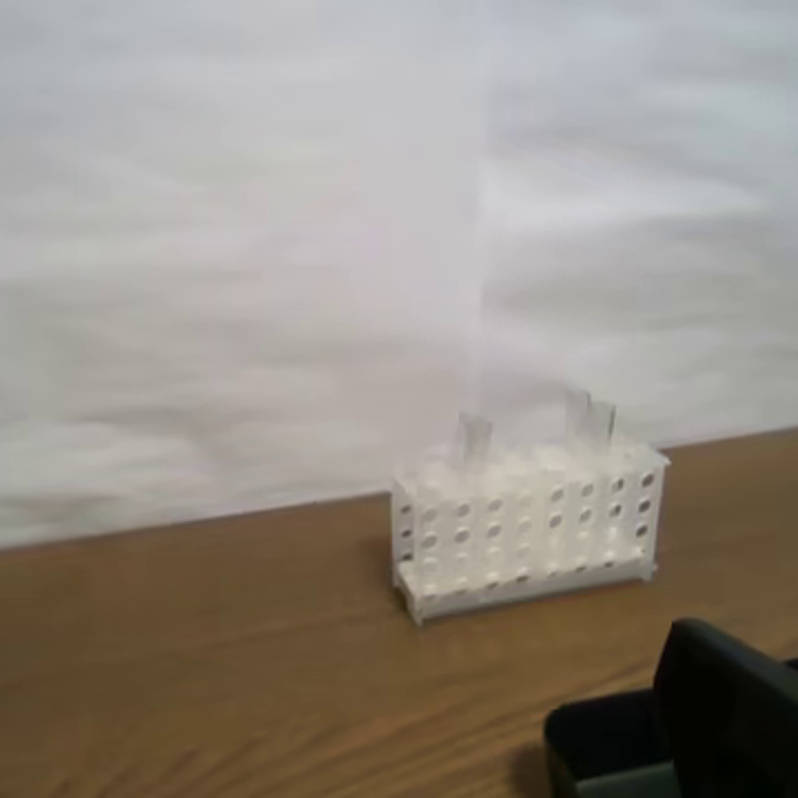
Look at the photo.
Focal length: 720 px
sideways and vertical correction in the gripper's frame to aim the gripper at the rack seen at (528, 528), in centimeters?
12.9 cm right, then 21.4 cm down
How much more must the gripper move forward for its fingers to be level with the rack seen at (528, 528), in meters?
About 0.325 m
